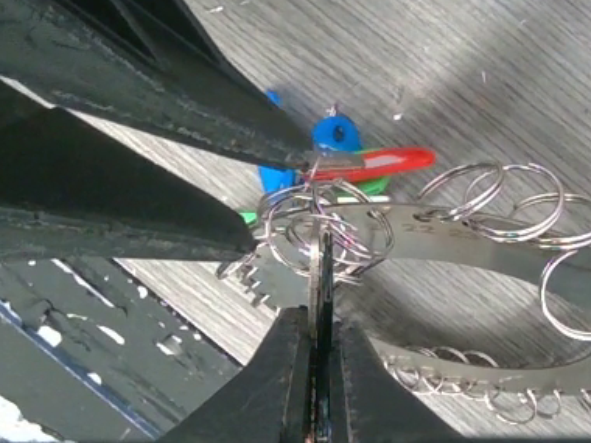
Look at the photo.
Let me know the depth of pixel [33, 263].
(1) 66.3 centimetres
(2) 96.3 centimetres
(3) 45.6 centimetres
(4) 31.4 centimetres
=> 4
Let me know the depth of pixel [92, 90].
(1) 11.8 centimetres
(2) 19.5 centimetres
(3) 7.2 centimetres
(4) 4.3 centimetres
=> 1
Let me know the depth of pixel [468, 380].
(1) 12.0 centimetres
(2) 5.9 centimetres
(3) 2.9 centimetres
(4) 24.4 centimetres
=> 4
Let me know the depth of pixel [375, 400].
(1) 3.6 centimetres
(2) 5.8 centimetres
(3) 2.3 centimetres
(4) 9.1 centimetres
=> 4
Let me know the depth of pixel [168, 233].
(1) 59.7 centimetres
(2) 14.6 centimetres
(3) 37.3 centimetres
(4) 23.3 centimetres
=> 2
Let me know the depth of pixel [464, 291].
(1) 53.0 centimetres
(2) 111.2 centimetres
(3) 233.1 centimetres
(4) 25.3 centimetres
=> 4
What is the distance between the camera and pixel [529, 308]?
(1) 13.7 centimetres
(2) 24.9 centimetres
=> 2
